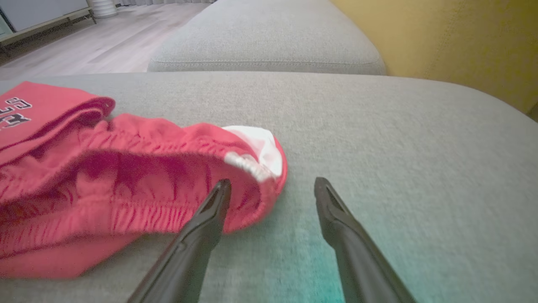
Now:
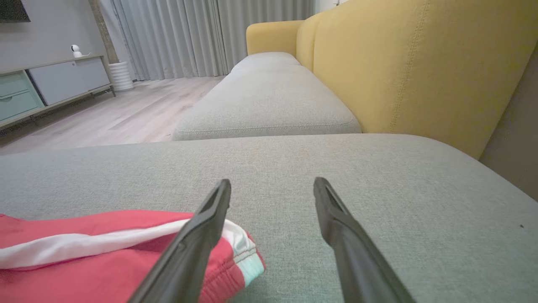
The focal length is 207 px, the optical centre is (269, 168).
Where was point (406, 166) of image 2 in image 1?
[465, 126]
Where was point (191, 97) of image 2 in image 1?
[182, 26]
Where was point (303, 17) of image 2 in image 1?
out of view
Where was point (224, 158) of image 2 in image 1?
[201, 96]
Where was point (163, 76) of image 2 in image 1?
[151, 1]
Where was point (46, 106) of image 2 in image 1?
[15, 32]
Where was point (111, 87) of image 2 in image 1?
[90, 12]
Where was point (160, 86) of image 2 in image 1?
[147, 13]
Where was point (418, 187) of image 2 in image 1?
[486, 161]
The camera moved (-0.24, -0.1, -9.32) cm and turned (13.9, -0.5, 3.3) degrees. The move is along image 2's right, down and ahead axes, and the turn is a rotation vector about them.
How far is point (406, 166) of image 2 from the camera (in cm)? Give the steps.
Same point in image 1: (465, 126)
Lens distortion: too large to triangulate
Depth ≈ 29.6 cm
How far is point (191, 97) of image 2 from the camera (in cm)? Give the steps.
Same point in image 1: (182, 26)
Lens distortion: small
With the camera's turn undone = (182, 26) rotated by (-13.9, 0.5, -3.3) degrees = (188, 95)
Disparity in x = 188 - 191 = -3 px, too small to triangulate
Depth ≈ 232.1 cm
